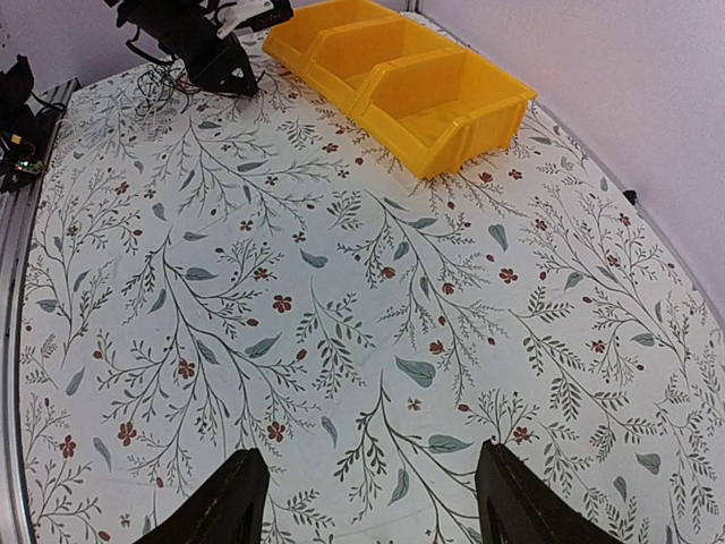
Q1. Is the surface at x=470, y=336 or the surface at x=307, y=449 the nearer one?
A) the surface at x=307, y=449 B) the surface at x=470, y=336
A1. A)

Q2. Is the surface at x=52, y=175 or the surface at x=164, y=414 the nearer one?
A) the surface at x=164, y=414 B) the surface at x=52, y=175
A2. A)

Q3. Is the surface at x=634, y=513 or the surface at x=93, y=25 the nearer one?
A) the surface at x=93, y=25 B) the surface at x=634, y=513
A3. B)

